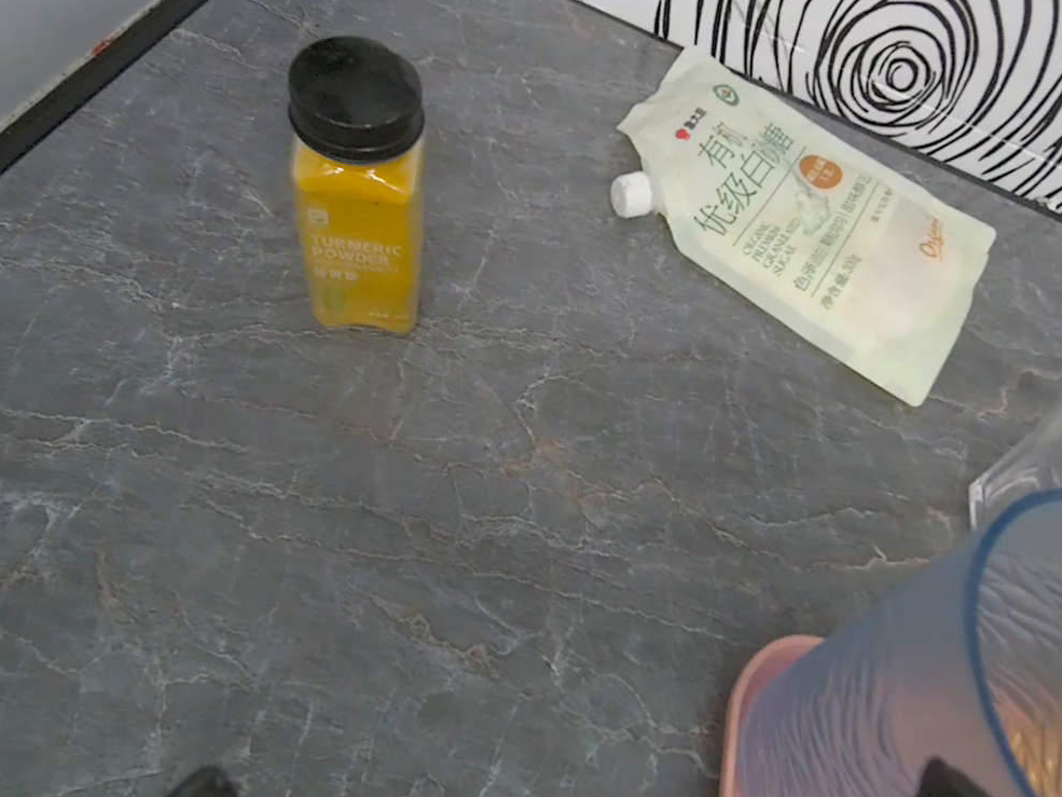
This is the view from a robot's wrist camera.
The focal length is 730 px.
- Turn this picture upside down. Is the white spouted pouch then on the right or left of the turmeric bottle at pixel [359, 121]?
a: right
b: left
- b
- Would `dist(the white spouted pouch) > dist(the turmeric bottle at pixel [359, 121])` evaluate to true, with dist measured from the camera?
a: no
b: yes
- b
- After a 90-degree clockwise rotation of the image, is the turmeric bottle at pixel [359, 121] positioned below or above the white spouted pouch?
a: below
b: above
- b
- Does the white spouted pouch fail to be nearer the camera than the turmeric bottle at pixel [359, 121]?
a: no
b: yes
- b
